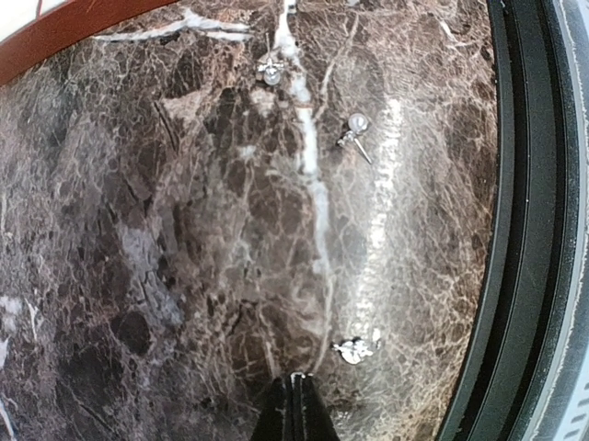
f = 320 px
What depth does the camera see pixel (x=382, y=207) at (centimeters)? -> 10.6
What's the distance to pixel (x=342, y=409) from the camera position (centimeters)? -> 10.3
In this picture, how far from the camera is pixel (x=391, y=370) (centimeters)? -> 10.4
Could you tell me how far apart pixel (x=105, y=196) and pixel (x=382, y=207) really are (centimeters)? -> 10.0
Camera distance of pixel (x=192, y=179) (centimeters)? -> 10.4
